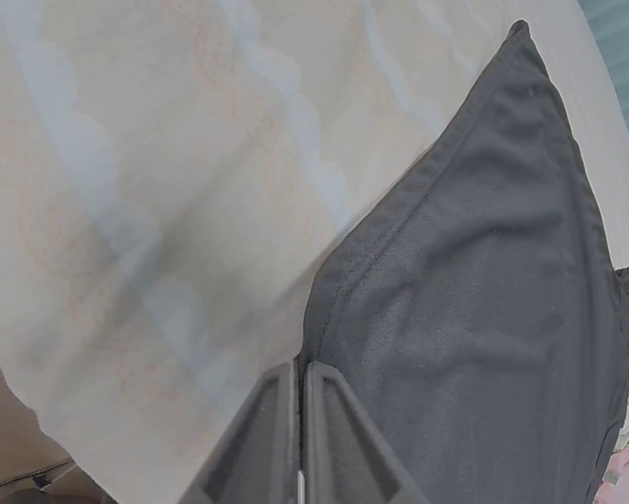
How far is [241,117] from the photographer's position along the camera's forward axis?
11.5 cm

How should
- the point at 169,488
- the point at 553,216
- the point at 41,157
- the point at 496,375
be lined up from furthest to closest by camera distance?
the point at 553,216 > the point at 496,375 > the point at 169,488 > the point at 41,157

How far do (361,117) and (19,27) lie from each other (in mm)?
138

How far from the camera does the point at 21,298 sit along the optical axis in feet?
0.268

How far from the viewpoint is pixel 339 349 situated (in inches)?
4.95

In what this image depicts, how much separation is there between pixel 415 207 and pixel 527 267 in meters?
0.120

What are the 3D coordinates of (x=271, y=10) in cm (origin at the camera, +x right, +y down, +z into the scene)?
(-1.8, -10.1, 12.3)

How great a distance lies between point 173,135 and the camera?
0.102 m

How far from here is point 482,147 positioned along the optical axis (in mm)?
195

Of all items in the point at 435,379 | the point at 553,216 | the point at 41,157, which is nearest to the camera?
the point at 41,157

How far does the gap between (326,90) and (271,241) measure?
70 mm

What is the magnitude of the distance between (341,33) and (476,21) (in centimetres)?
17.5

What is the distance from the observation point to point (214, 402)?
10.8 cm

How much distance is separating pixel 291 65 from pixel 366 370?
12.5 centimetres

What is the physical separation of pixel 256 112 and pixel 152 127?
0.039m

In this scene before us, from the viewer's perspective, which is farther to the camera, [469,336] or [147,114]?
[469,336]

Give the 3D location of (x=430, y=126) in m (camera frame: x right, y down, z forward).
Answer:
(0.064, -0.067, 0.177)

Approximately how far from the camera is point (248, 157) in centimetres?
11.7

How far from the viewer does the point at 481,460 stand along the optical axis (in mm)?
177

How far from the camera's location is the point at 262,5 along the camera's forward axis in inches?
4.74

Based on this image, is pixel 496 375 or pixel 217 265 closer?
pixel 217 265

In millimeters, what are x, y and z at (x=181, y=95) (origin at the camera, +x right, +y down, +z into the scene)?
(-45, -51, 103)

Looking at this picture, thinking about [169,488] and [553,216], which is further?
[553,216]
